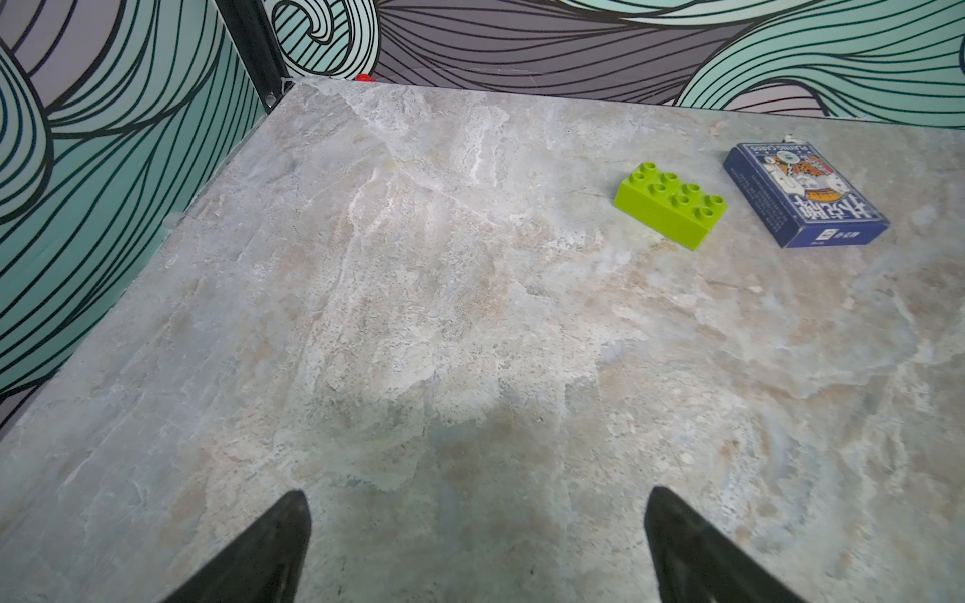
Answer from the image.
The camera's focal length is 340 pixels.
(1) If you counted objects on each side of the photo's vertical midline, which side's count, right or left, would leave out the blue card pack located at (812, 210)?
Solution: left
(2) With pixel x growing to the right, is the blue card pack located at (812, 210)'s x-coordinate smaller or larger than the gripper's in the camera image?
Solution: larger
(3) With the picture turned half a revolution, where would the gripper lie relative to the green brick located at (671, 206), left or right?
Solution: right
